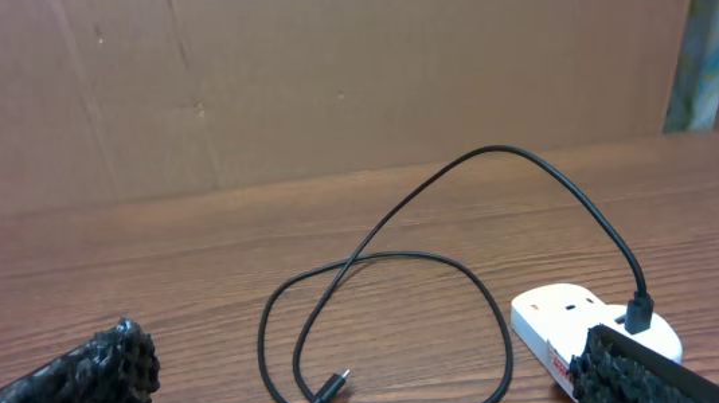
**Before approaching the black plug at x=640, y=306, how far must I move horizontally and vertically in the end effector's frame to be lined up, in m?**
Go 0.145m right and 0.087m down.

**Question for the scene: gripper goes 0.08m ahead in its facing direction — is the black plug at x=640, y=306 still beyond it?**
yep

